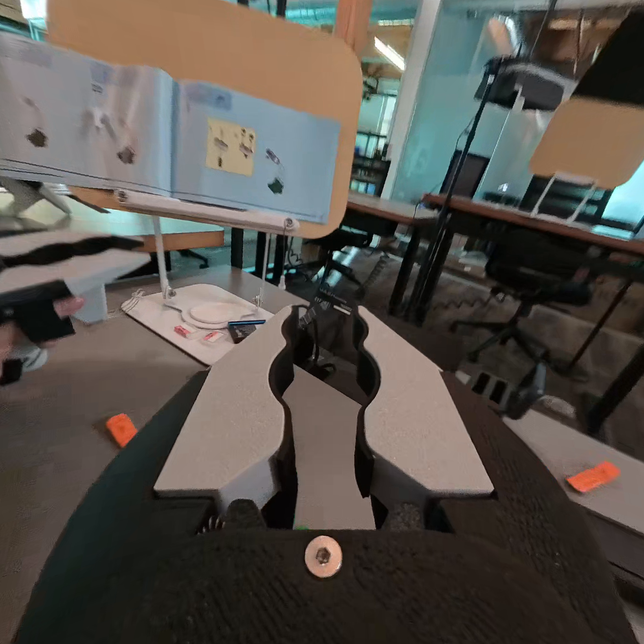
i need the depth for the surface at (15, 86)
Use m.
0.35 metres
Is the surface at (518, 26) further away from the camera than the surface at (323, 27)?
no
Which one is closer to the lens, the surface at (548, 388) or the surface at (610, 44), in this image?
the surface at (610, 44)
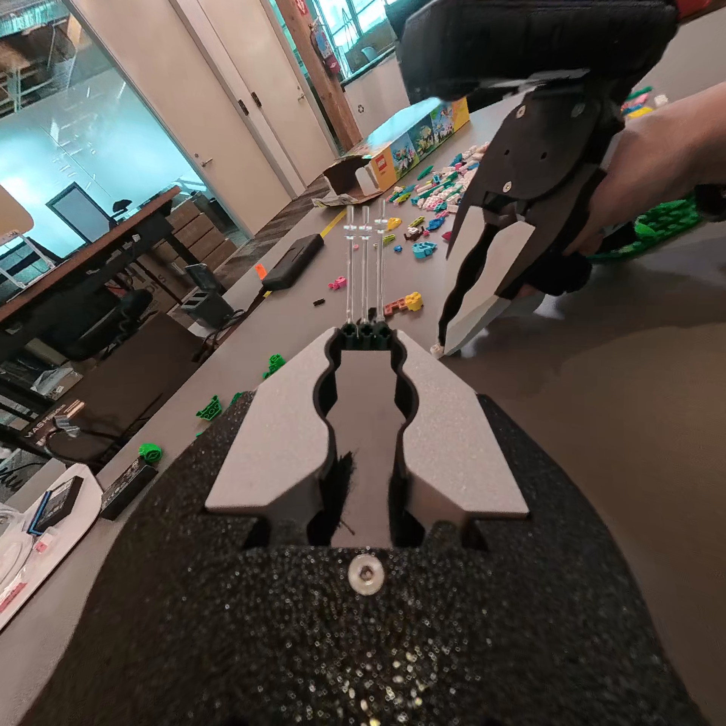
i need the depth for the surface at (243, 86)
Use m.
3.67 metres
Is the surface at (493, 194) further away from the camera than the surface at (259, 226)?
no
Which one is closer to the lens, the surface at (358, 624) or the surface at (286, 118), in this image?
the surface at (358, 624)
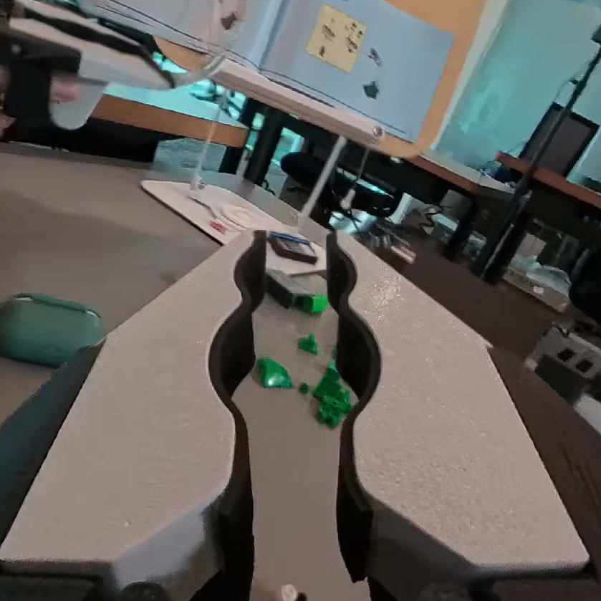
i need the depth for the surface at (279, 102)
Use m.
0.62 metres
Is the surface at (397, 554) further away from the camera than the surface at (138, 239)?
no
Which one is closer to the lens, the surface at (559, 382) or the surface at (200, 218), in this image?
the surface at (559, 382)
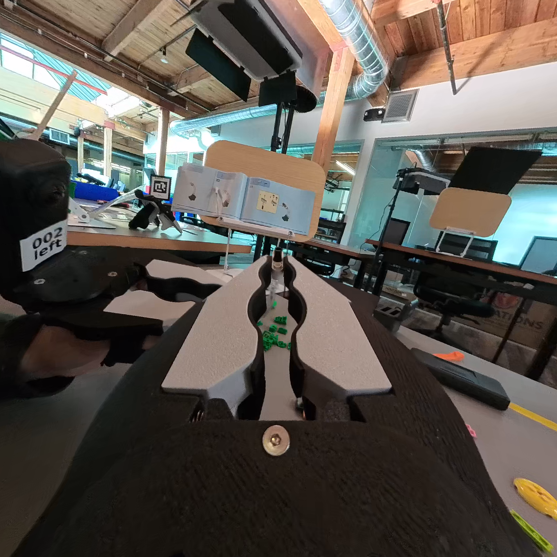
i need the depth for the surface at (93, 388)
Use m.
0.23 metres
Is the surface at (537, 164) further away from the camera than the surface at (410, 140)?
no
Which one is closer to the lens, the surface at (368, 25) or the surface at (545, 253), in this image?
the surface at (545, 253)
